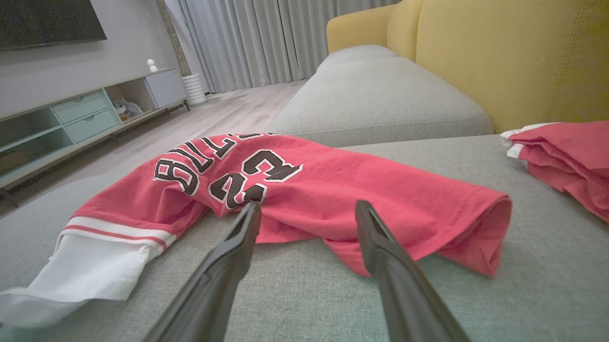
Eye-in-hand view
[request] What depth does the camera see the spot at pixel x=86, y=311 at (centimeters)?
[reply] 17 cm.
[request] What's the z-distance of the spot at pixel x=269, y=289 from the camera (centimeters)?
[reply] 16 cm.
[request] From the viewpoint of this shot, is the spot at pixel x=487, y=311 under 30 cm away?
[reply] Yes.
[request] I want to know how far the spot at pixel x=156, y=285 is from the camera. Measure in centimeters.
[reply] 18 cm.
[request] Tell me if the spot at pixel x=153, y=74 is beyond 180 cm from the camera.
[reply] Yes.
